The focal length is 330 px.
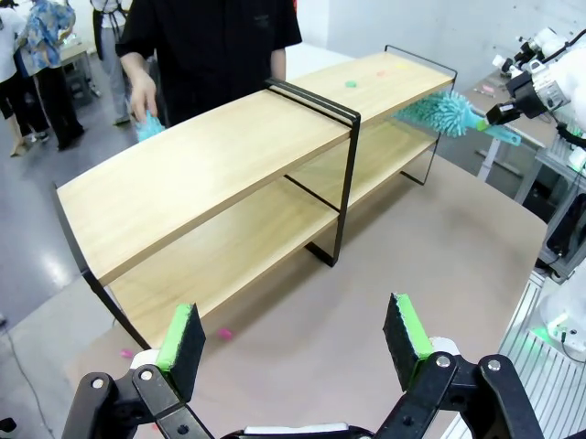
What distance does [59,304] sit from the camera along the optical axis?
1.50 m

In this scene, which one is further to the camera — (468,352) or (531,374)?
(531,374)

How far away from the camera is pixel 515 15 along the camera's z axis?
2.05 m

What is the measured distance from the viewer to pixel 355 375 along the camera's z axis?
553mm

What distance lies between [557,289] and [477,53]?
109.16 inches

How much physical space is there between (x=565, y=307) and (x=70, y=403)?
1.96 metres

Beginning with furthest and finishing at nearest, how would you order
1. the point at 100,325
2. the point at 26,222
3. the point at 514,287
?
the point at 26,222 → the point at 100,325 → the point at 514,287

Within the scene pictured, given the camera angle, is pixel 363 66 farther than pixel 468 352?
Yes

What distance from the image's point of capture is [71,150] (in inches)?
99.24

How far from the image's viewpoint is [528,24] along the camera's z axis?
2020mm

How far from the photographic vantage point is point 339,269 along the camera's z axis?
71.6 cm

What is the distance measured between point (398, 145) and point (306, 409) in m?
0.62

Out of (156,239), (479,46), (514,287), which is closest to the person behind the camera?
(156,239)

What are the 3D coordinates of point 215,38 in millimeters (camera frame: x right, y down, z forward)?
(-202, -481, 751)

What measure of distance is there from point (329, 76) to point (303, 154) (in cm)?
28.4

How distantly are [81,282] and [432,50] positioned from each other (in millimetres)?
3533

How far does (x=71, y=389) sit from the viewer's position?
1.20m

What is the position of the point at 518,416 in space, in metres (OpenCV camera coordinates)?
(0.061, 0.052, 0.064)

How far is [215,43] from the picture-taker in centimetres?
76.1

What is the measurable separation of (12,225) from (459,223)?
2.81 meters

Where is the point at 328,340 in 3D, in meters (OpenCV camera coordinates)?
(0.066, 0.221, 0.603)

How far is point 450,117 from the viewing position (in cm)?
69.7

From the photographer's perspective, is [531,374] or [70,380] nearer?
[70,380]
